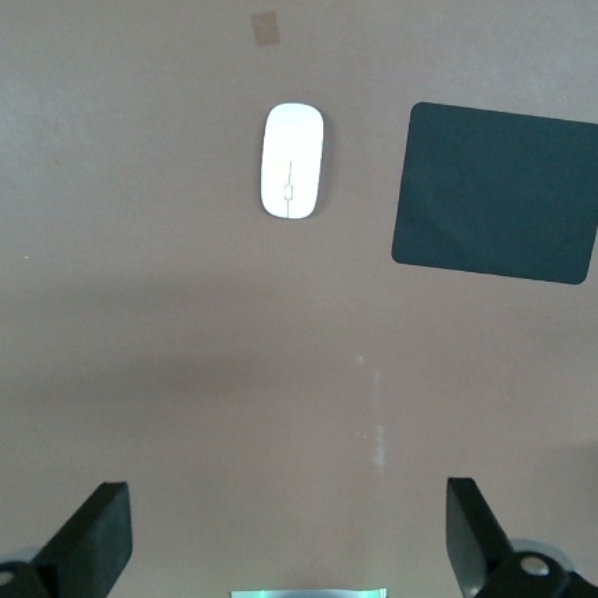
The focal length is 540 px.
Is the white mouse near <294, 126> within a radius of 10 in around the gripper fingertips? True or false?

False.

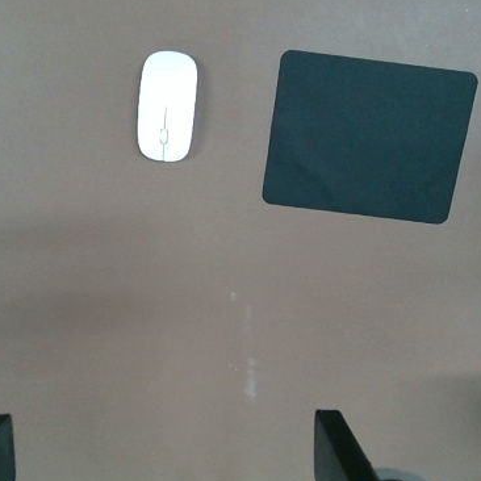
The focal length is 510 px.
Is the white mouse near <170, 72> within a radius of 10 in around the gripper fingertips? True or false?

False.

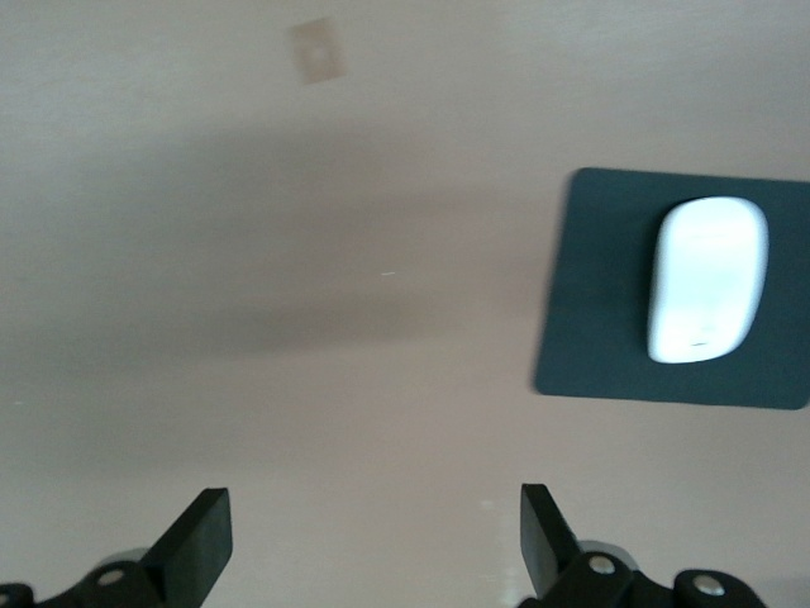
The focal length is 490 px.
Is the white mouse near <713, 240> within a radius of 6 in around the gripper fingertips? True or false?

False.

